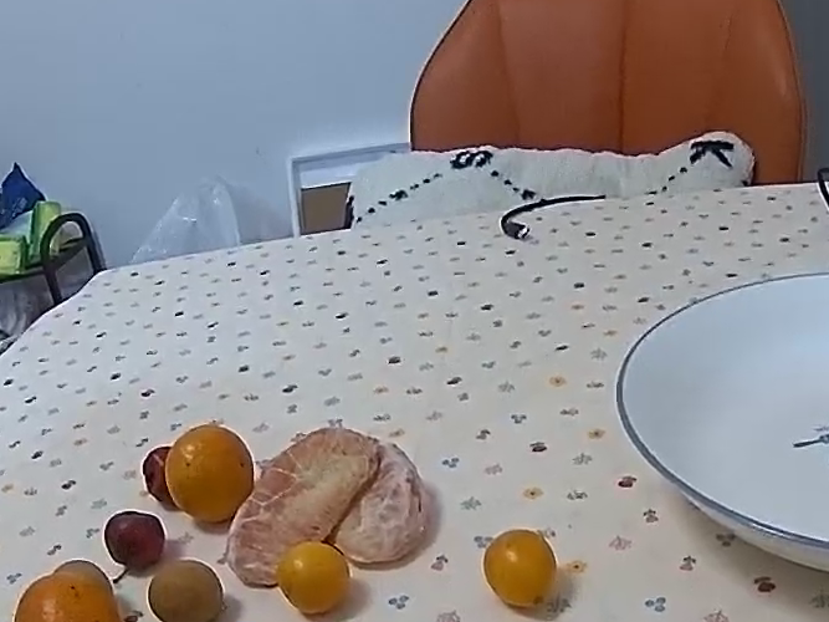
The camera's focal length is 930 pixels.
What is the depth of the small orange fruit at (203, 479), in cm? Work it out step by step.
Real size: about 3.9 cm
Opposite edges: (182, 511), (234, 433)
Size in the image = sqrt((234 - 182)^2 + (511 - 433)^2) = 94 px
Depth = focal length * real size / size in the image = 930 * 3.9 / 94 = 38.6 cm
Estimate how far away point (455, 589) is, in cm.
32.6
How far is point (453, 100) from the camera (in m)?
1.067
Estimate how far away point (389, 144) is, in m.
1.867
